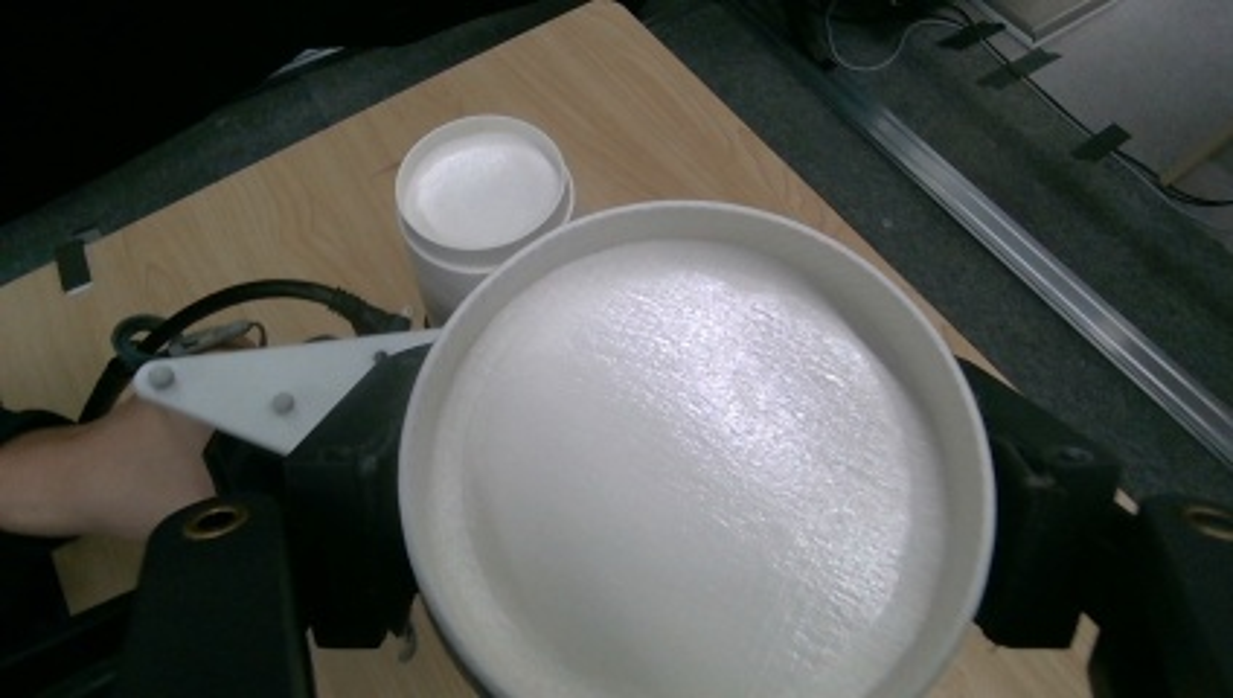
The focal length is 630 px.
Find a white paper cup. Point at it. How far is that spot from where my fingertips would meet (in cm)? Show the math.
Where the fingertips would meet: at (665, 385), depth ≈ 11.2 cm
White paper cup: at (487, 181), depth ≈ 22.2 cm
Forward = object depth − fingertip depth = 22.2 − 11.2 = 11.0 cm
Right of the fingertips ≈ -5.4 cm
Down from the fingertips ≈ -6.5 cm
Distance = √(forward² + right² + down²) = √(11.0² + (-5.4)² + (-6.5)²) = 13.9 cm
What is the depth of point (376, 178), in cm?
52.7
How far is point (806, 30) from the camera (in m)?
1.455
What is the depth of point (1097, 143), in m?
1.362
